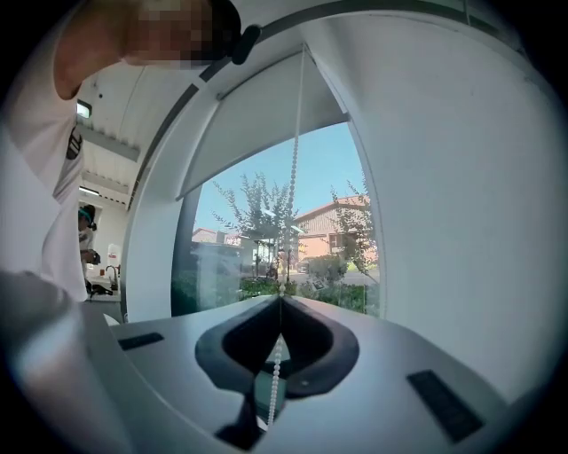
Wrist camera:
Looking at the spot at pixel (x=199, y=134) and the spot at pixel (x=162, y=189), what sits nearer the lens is the spot at pixel (x=162, y=189).
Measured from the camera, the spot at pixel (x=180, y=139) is 54.6 centimeters away.
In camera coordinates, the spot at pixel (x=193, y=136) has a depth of 60.8 centimeters.
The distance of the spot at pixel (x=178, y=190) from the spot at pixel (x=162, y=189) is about 7.9 centimeters.
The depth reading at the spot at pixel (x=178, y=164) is 54.7 centimeters.
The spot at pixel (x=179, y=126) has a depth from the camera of 53.2 centimeters.
